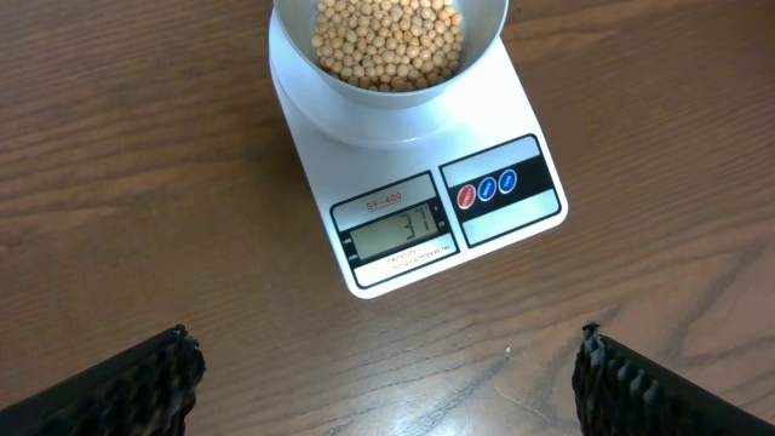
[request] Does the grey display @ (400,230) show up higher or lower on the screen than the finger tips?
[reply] The grey display @ (400,230) is higher in the photo.
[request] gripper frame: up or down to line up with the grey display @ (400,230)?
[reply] You'd move down.
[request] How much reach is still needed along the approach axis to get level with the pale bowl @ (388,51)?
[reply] It's 17.3 centimeters.
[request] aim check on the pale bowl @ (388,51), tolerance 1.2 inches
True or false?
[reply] false
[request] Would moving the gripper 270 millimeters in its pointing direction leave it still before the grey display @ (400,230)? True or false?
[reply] false
